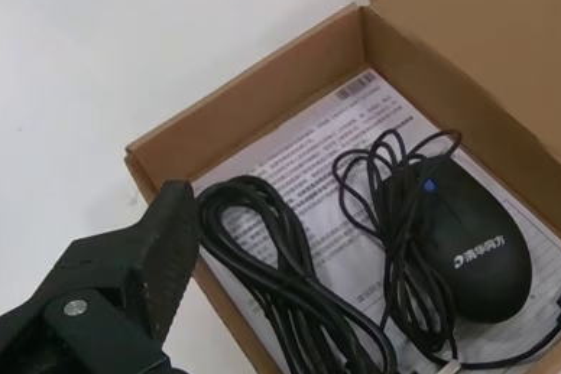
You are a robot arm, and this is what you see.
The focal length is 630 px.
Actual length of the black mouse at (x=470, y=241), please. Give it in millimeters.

98 mm

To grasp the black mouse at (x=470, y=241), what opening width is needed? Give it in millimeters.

51 mm

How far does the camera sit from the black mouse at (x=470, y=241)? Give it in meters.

0.317 m

